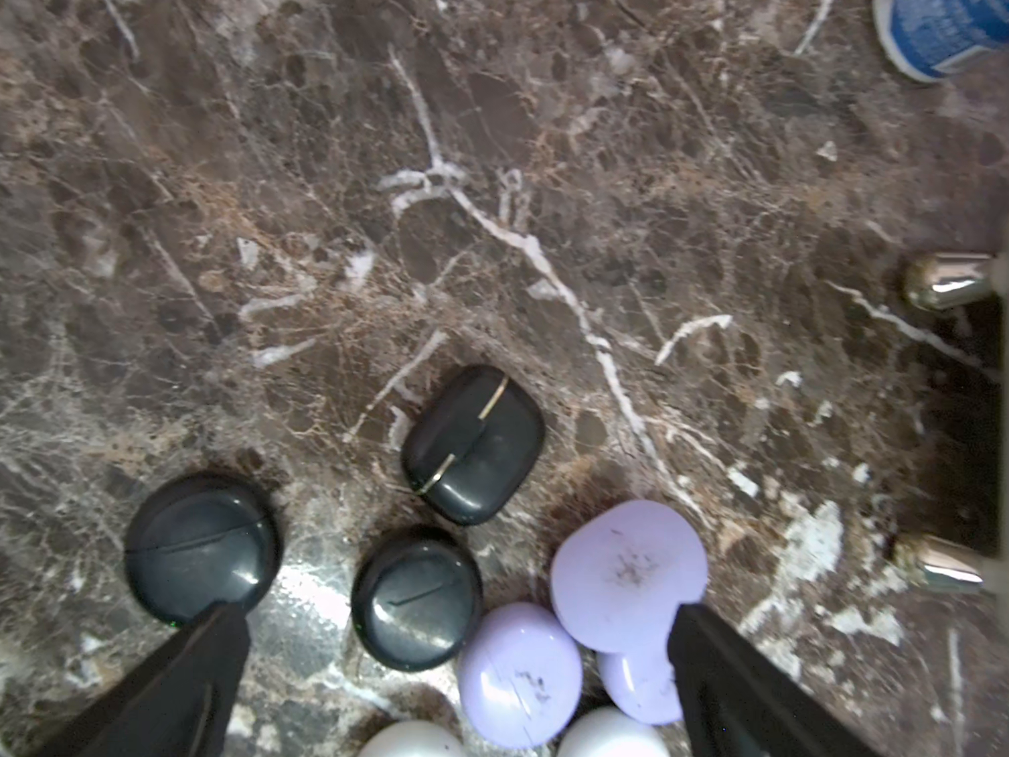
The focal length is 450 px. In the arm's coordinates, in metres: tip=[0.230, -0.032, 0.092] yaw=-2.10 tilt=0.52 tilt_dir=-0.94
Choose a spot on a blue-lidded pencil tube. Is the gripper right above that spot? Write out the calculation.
Blue-lidded pencil tube: at (947, 16)
Where the gripper would land: (410, 506)
Offset right in the picture: about 0.225 m
Offset up in the picture: about 0.191 m
Picture right, in the arm's axes = (cos(yaw), sin(yaw)) = (cos(-2.10), sin(-2.10)) = (-0.505, -0.863)
Picture up, in the arm's axes = (-sin(yaw), cos(yaw)) = (0.863, -0.505)
Move = offset right * picture right + offset up * picture up = 0.225 * (-0.505, -0.863) + 0.191 * (0.863, -0.505) = (0.051, -0.291) m
Goal = tip + move = (0.230, -0.032) + (0.051, -0.291) = (0.281, -0.323) m
Length of the move = sqrt(0.051^2 + (-0.291)^2) = 0.295 m
Lined up (within 0.02 m)? 0.295 >= 0.02, so no
